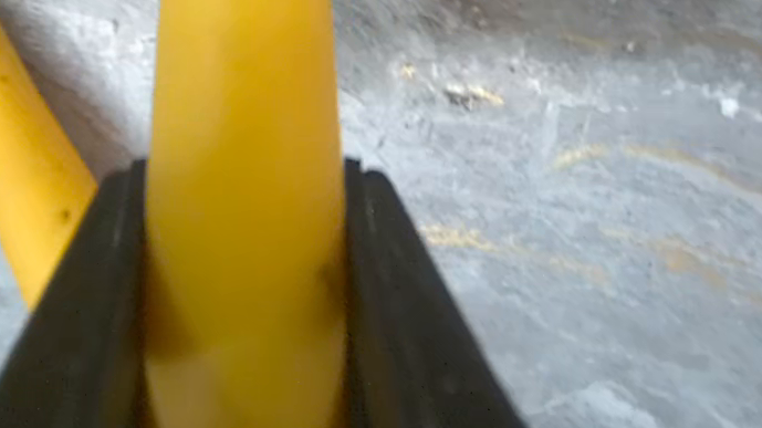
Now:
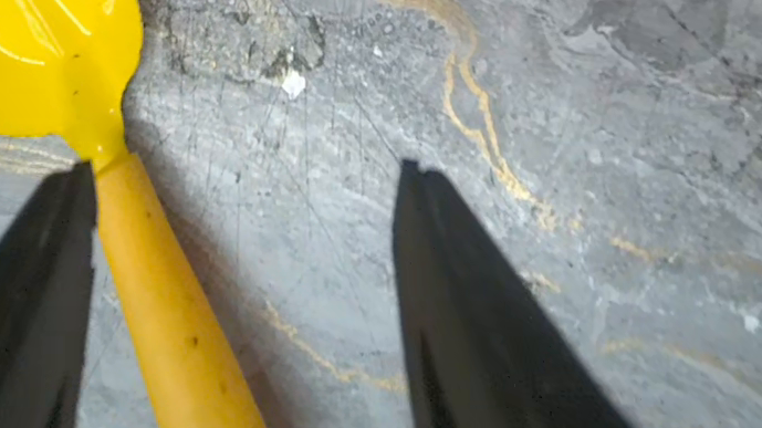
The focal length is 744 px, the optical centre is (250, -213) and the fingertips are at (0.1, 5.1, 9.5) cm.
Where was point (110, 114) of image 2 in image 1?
out of view
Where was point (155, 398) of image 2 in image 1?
[24, 285]
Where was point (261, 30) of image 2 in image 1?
out of view
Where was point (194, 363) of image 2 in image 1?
[64, 238]
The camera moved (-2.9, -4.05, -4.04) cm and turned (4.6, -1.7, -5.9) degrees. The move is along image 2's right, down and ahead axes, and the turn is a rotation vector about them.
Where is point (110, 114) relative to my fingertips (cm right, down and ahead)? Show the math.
Match in image 1: out of view, so can't triangulate
Depth ≈ 21.3 cm
Right of the camera ≈ -4.0 cm
Down from the camera ≈ 8.8 cm
From the fingertips = (right, down, depth) - fingertips = (-4.0, 8.8, 21.3) - (0.1, 5.1, 9.5) = (-4.1, 3.7, 11.8) cm
Would closing now pinch that exact spot? no
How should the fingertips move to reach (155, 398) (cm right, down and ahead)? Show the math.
Match in image 1: (24, 285)
Lens distortion: small
Without the rotation = (24, 285) rotated by (-4.6, 1.7, 5.9) degrees = (-20, 344)
Disparity in x = -20 - 155 = -175 px
Pixels from centre = -20 - 250 = -270 px
Depth = (focal length * move right - pixels from centre * move ahead) / disparity = (744 * (-2.9) - (-270) * (-4.04)) / (-175) = (-2157.6 - 1090.8) / (-175) = -3248.4 / (-175) = 18.6 cm
Right of the camera ≈ -2.4 cm
Down from the camera ≈ 14.3 cm
From the fingertips = (right, down, depth) - fingertips = (-2.4, 14.3, 18.6) - (0.1, 5.1, 9.5) = (-2.5, 9.2, 9.1) cm
Would closing now pinch that exact spot? no
